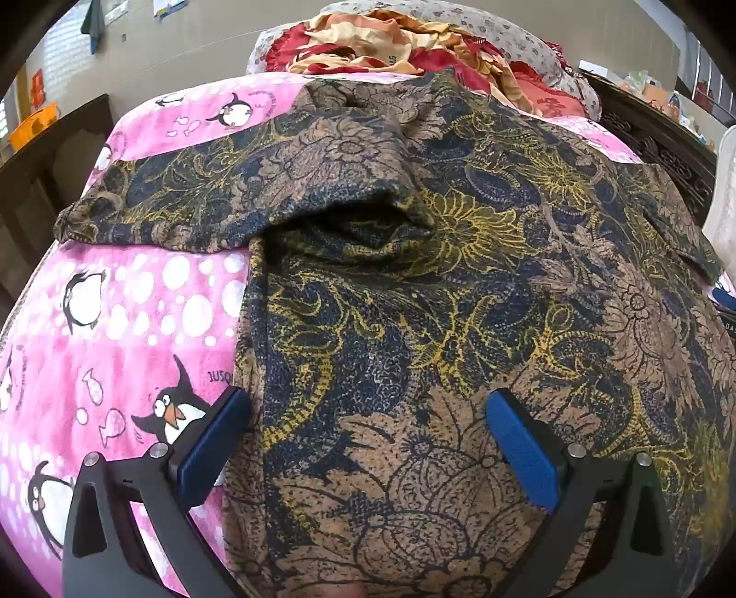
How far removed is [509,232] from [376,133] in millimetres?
97

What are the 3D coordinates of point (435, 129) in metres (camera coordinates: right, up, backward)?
(0.054, 0.143, -0.191)

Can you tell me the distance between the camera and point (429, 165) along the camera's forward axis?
0.18 meters

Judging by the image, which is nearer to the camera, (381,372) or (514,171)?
(381,372)

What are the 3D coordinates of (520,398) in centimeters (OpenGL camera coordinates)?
(6.0, -3.6, -9.6)

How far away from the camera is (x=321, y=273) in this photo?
0.402 feet

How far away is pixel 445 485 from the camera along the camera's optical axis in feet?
0.26

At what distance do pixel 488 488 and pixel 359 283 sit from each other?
95 mm

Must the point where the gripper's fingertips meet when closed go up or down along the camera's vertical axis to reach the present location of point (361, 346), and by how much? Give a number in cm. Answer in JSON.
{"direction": "up", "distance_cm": 2.0}

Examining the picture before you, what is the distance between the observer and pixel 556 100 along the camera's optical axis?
0.57 m

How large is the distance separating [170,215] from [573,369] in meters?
0.24

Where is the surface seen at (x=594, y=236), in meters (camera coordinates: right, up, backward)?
(0.165, 0.052, -0.153)

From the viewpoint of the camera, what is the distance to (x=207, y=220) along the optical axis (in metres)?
0.14

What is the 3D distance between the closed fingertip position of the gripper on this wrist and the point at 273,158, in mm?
139

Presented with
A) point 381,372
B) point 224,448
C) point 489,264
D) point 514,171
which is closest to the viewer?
point 224,448

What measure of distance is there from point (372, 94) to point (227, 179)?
6.03 inches

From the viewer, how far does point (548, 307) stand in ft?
0.39

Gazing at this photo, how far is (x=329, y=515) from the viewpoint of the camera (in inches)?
2.82

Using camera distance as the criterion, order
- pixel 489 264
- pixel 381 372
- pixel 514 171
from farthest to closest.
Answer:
pixel 514 171 → pixel 489 264 → pixel 381 372

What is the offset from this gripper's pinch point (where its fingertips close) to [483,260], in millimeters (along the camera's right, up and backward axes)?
(60, 59, -6)

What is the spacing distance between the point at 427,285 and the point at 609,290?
0.410ft

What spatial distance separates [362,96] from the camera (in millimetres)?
193

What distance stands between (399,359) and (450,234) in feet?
0.26

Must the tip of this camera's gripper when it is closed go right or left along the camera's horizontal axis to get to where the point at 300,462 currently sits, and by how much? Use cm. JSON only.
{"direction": "left", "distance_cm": 2.2}

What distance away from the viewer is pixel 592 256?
0.474ft

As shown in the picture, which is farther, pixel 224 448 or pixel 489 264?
pixel 489 264
